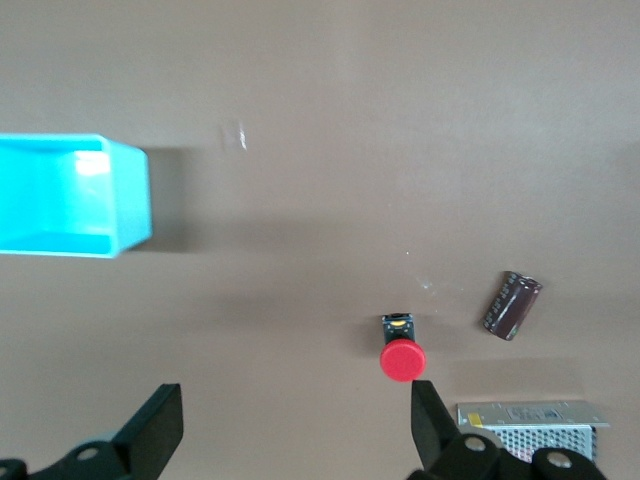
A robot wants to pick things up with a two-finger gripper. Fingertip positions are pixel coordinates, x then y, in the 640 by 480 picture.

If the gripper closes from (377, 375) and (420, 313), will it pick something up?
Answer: Yes

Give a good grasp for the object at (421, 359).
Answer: [[368, 350], [433, 341]]

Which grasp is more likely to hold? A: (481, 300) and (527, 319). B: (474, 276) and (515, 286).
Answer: A

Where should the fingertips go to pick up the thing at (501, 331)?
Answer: [[485, 292], [531, 313]]

